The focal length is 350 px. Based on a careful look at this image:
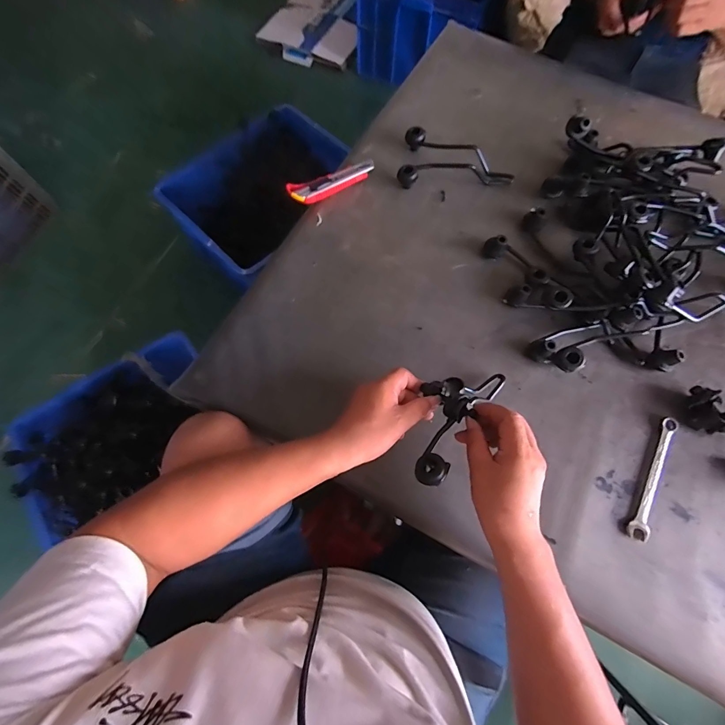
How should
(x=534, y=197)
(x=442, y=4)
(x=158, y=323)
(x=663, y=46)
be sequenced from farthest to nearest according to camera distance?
(x=442, y=4) > (x=158, y=323) > (x=663, y=46) > (x=534, y=197)

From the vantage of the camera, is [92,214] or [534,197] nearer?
[534,197]

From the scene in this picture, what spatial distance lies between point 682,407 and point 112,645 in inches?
26.54

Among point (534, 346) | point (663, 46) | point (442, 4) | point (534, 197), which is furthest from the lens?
point (442, 4)

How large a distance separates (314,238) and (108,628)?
508 mm

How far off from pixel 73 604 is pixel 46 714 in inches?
2.73

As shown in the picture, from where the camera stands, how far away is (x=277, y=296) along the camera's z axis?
0.527m

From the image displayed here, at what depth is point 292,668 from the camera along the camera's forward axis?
278mm

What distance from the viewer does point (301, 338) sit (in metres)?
0.531

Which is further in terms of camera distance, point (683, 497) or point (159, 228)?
point (159, 228)

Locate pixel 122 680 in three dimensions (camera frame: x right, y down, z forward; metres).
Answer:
(-0.155, 0.205, 0.227)

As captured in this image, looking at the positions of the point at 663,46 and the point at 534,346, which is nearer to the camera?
the point at 534,346

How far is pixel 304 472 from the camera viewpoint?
371mm

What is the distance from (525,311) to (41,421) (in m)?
1.175

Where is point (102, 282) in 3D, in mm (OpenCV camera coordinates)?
(-1110, -342, 1503)

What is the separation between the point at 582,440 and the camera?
18.33 inches

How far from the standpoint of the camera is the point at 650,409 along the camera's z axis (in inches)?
19.00

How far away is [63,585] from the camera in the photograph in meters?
0.262

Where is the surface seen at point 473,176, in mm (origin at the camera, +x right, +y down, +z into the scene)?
(191, -318, 602)

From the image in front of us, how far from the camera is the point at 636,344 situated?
0.506m

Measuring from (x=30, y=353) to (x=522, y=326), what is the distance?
174.7cm

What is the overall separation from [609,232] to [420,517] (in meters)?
0.507

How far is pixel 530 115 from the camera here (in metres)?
0.666
